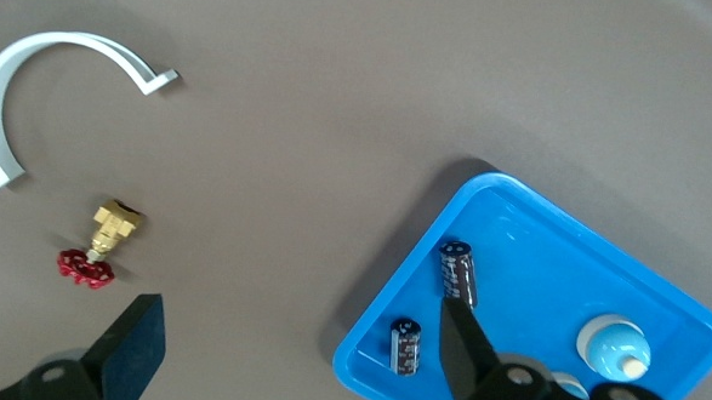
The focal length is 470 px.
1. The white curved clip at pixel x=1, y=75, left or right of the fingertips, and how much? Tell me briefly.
Around 27.4 cm left.
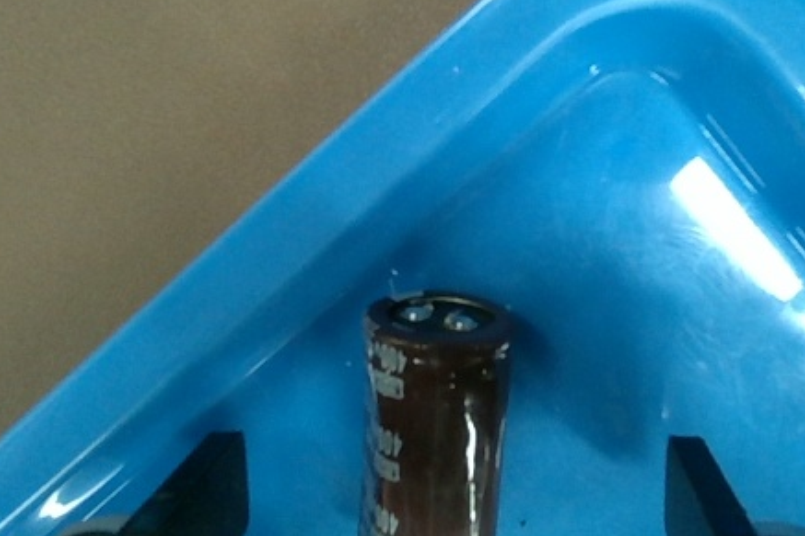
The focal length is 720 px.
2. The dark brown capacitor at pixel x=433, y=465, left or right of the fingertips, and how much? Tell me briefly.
Around 0.2 cm left.
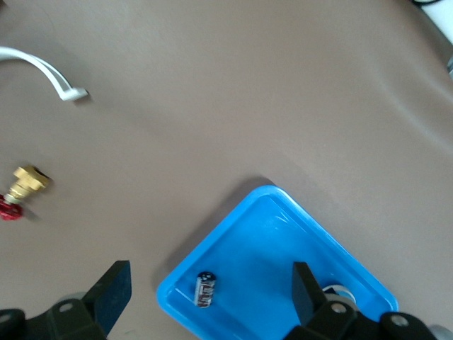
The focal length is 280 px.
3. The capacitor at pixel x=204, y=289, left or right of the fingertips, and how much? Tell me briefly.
Around 2.8 cm left.
